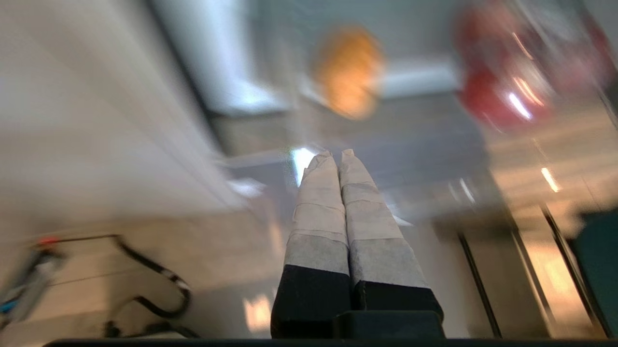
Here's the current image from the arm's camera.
closer to viewer point x=248, y=73 vs point x=172, y=44:
point x=172, y=44
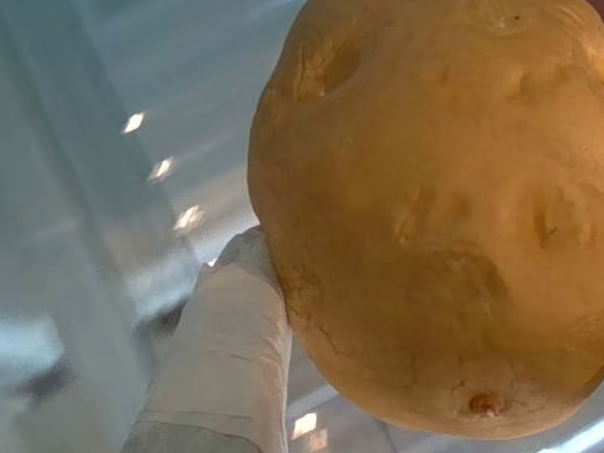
closer to viewer point x=65, y=229 vs point x=239, y=111:
point x=65, y=229
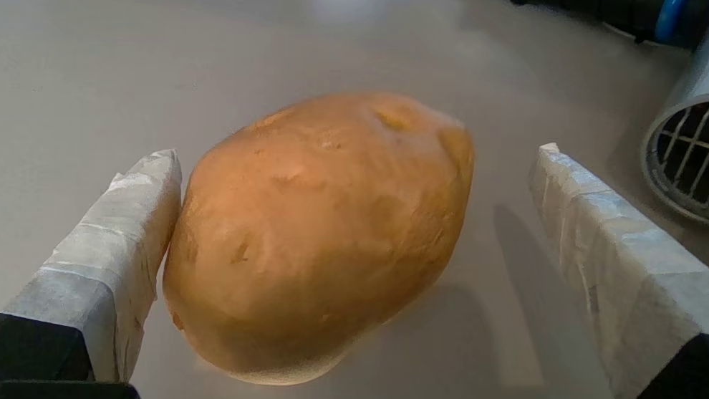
closer to viewer point x=8, y=369 vs point x=573, y=149:
point x=8, y=369
